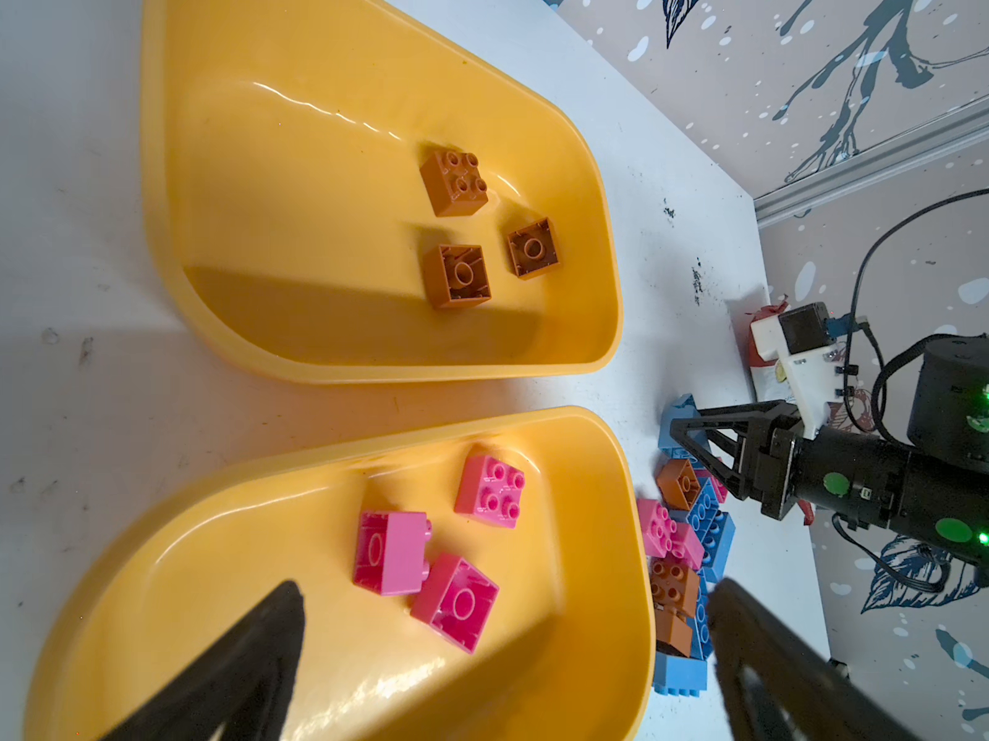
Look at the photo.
(1) In gripper coordinates, how is the small brown lego at (455,186) offset from the fingertips, in centimeters?
Solution: left: 2.9 centimeters, up: 6.3 centimeters, forward: 21.0 centimeters
(2) For alignment with the pink lego at (393,533), is a rightward move of the end effector required? (Y/N)
Solution: N
(3) Are the gripper fingertips closer than 30 centimeters to the studded pink cube at (492,482)? (Y/N)
Solution: Y
(4) How far must the jaws travel forward to reach the level of the pink lego at (393,533), in centimeters?
Solution: 6.8 centimeters
